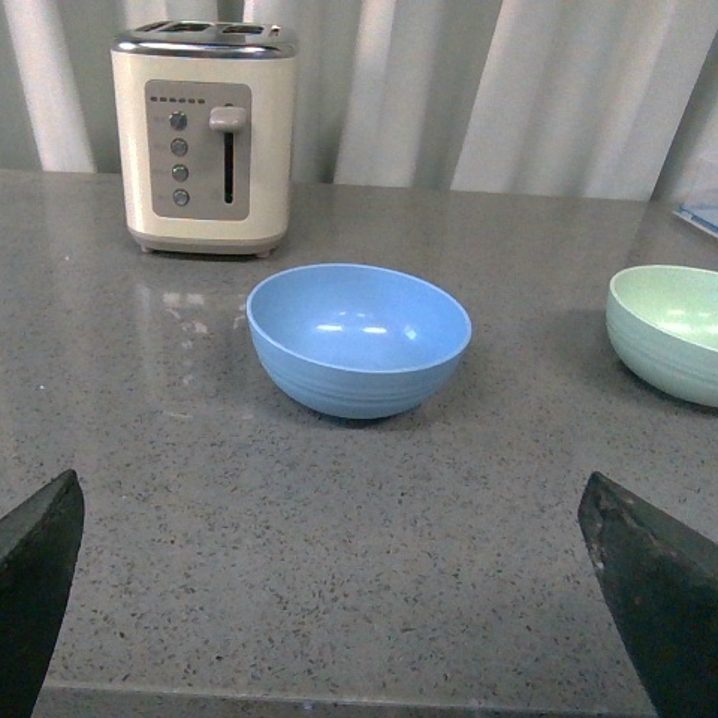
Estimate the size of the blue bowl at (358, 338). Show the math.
Physical span ≈ 13.0 cm
Opposite edges: (253, 341), (468, 341)
Span in the image = 468 - 253 = 215 px
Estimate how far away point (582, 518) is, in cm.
10.0
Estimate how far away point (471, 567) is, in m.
0.272
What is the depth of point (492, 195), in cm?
78.4
